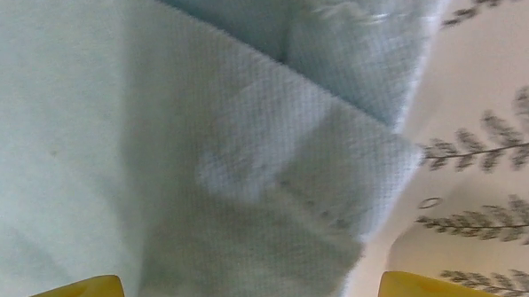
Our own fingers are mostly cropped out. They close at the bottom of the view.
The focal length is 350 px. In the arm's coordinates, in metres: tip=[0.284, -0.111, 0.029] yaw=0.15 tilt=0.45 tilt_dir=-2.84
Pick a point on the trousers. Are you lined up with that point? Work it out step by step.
Trousers: at (263, 238)
Spot straight below the gripper: (252, 290)
Offset right in the image ~ 0.001 m
Offset up in the image ~ 0.016 m
Image right, in the arm's axes = (cos(yaw), sin(yaw)) = (cos(0.15), sin(0.15)) = (0.989, 0.149)
Image up, in the arm's axes = (-sin(yaw), cos(yaw)) = (-0.149, 0.989)
Move = offset right * image right + offset up * image up = 0.001 * (0.989, 0.149) + 0.016 * (-0.149, 0.989) = (-0.001, 0.016) m
New position = tip + move = (0.284, -0.111) + (-0.001, 0.016) = (0.283, -0.095) m
Distance to move = sqrt((-0.001)**2 + 0.016**2) = 0.016 m
Lined up (within 0.02 m)? 0.016 < 0.02, so yes
